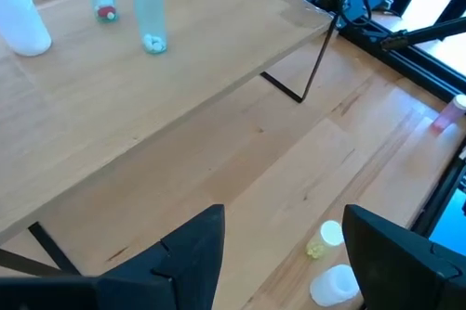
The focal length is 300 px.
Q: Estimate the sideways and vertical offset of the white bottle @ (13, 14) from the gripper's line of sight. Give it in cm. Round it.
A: left by 20 and up by 9
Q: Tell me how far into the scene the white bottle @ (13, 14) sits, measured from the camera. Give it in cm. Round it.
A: 23
